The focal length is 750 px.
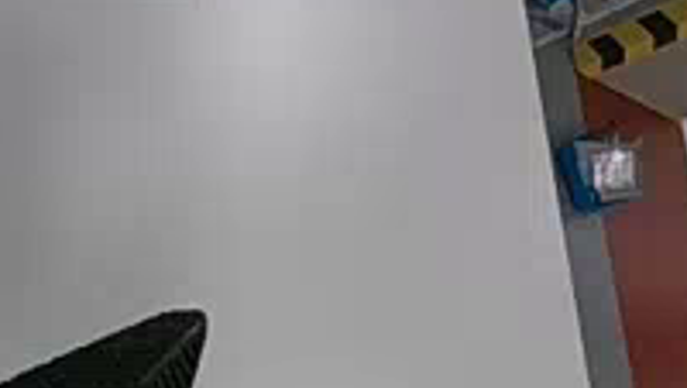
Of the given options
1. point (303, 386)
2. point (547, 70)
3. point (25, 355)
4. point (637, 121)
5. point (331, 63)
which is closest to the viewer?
point (25, 355)

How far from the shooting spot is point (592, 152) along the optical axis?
207.8 centimetres

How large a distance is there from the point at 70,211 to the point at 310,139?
0.120 metres

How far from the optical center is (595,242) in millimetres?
2165

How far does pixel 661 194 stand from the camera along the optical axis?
8.514 feet

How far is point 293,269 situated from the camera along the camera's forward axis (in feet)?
1.127

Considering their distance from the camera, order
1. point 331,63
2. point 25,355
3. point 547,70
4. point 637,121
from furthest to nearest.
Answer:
point 637,121
point 547,70
point 331,63
point 25,355

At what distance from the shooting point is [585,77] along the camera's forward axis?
96.48 inches

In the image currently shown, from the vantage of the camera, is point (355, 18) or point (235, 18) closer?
point (235, 18)

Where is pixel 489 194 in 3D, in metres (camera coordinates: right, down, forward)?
(0.091, 0.000, 0.457)

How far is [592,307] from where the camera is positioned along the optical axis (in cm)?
204.8

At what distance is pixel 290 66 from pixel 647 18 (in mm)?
2126

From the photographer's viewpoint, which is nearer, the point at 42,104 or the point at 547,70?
the point at 42,104

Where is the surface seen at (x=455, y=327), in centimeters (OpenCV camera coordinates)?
(6.1, 7.2, 40.3)

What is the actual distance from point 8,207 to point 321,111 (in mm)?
152

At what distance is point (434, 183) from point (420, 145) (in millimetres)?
23

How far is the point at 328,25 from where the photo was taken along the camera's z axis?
1.316ft

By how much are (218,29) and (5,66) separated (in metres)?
0.095

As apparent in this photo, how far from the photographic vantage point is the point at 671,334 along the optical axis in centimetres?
234.9

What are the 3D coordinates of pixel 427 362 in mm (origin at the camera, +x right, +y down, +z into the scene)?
(44, 85, 381)

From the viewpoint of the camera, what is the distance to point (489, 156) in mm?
468

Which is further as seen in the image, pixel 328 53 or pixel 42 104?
pixel 328 53

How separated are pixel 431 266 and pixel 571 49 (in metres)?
2.187
